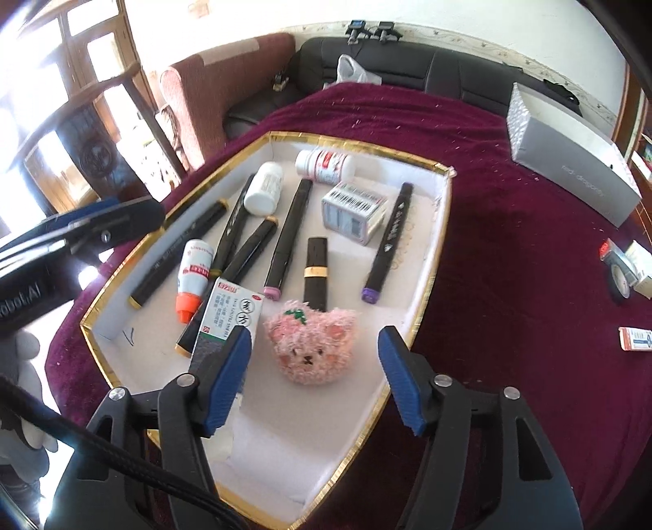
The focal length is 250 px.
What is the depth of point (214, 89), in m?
0.95
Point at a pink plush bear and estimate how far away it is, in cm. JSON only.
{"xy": [312, 347], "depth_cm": 13.8}
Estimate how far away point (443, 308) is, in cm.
17.4
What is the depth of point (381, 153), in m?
0.24
